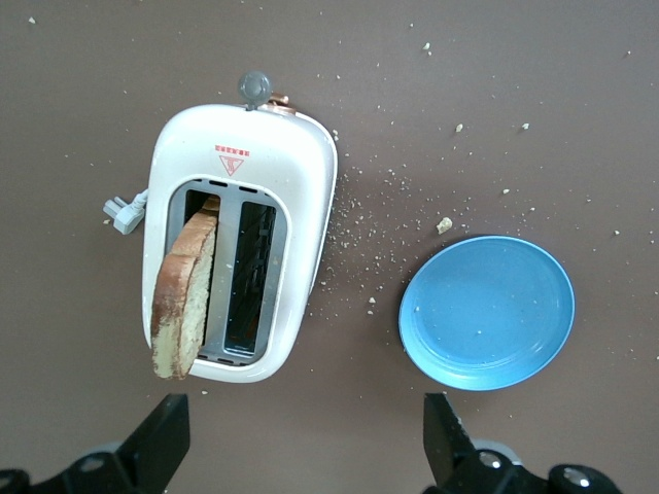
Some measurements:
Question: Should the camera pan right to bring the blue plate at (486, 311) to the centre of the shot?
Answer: Yes.

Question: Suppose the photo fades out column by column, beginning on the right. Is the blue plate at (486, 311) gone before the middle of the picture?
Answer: Yes.

